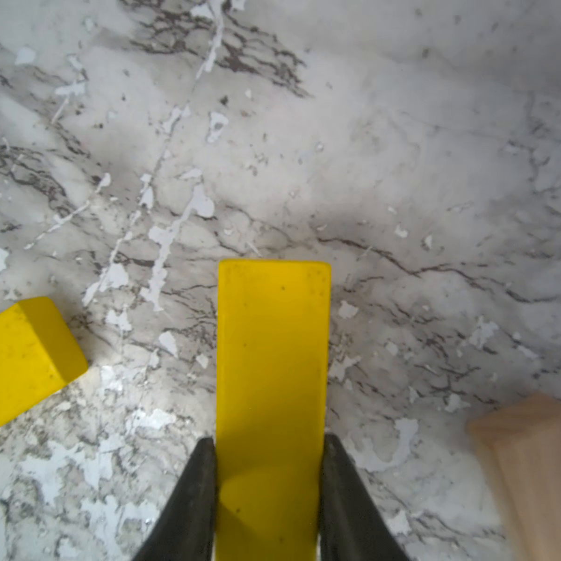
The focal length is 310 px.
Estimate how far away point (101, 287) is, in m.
0.11
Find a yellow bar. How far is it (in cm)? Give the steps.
Position in the image: (274, 295)
Edge pixels: (217, 410), (324, 412)
Size in the image = √((324 - 217)² + (412 - 410)²) = 107 px
True size ≈ 2.8 cm
Depth = focal length × true size / size in the image = 310 × 2.8 / 107 = 8.1 cm
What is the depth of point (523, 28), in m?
0.10
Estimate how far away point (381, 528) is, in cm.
6.4
